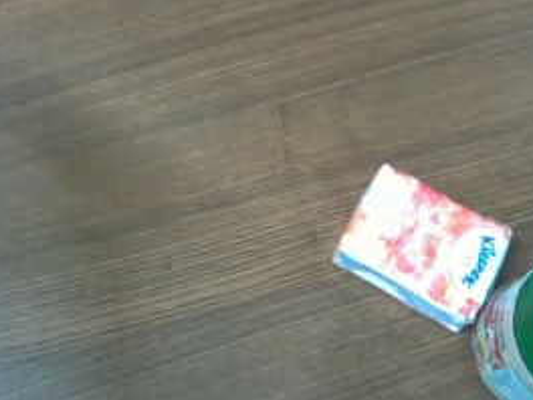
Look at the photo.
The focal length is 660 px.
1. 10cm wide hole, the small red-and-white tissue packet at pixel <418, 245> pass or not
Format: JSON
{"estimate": true}
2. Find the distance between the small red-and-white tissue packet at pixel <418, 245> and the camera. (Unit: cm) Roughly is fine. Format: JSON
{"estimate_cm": 32}
